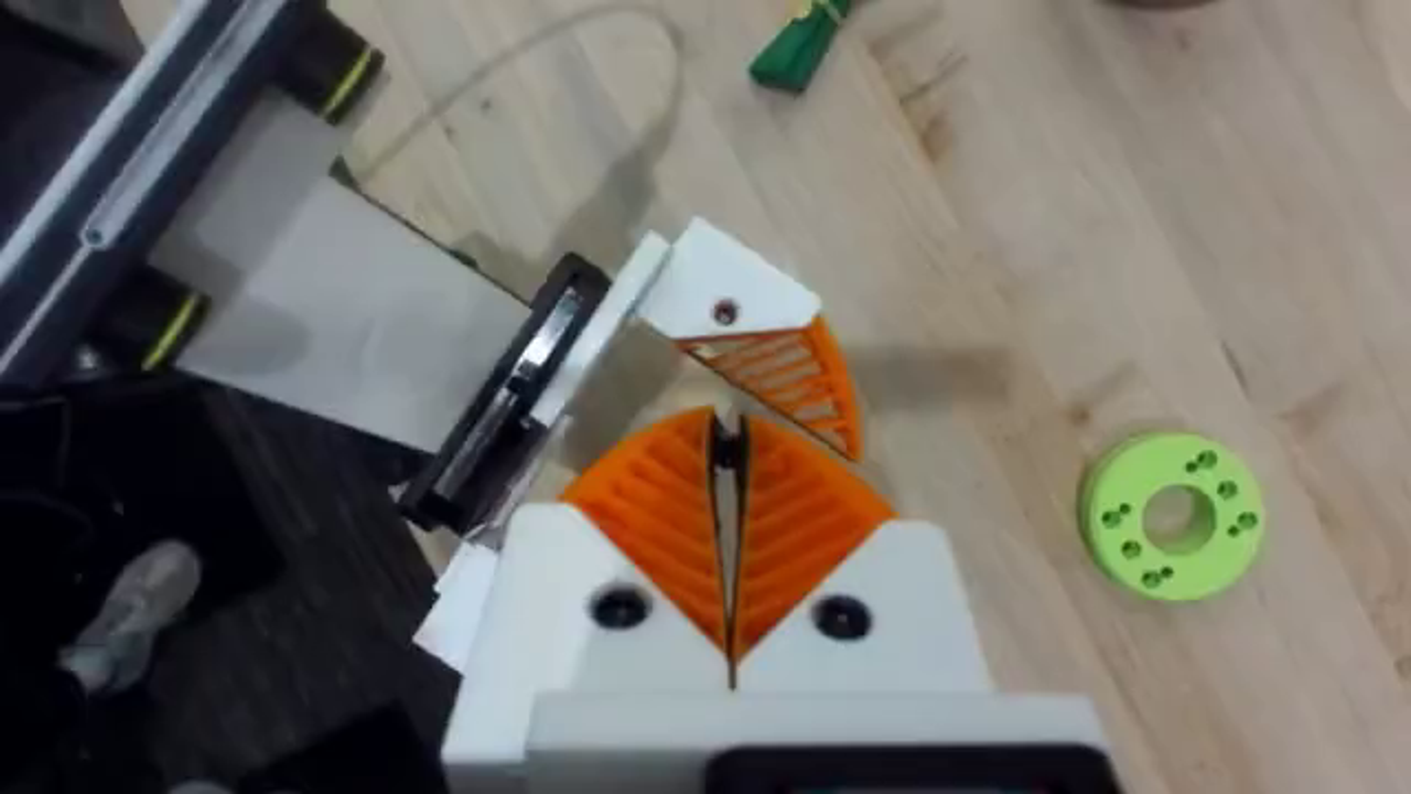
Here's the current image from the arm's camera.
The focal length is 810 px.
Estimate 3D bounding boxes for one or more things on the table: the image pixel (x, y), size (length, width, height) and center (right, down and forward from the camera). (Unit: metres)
lime green round disc: [1218, 545], [0.091, 0.088, 0.022], [0.246, 0.062, 0.430] m

